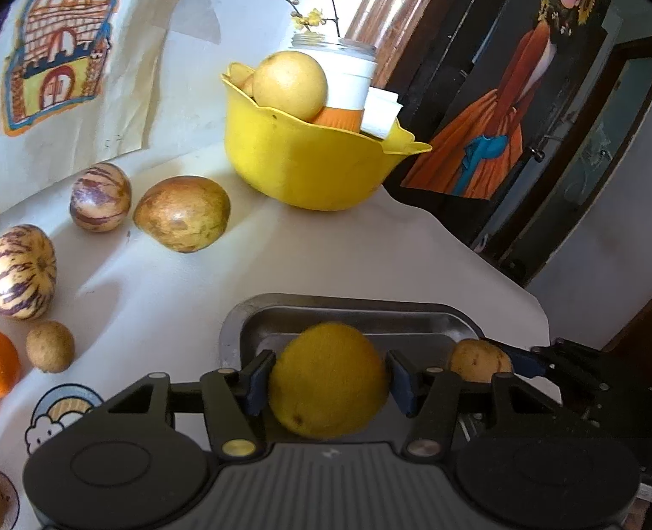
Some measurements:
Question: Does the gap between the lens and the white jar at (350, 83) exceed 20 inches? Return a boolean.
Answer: False

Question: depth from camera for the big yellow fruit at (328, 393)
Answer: 4.1 inches

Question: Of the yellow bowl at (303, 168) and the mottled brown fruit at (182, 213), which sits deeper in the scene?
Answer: The yellow bowl

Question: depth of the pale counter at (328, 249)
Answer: 10.8 inches

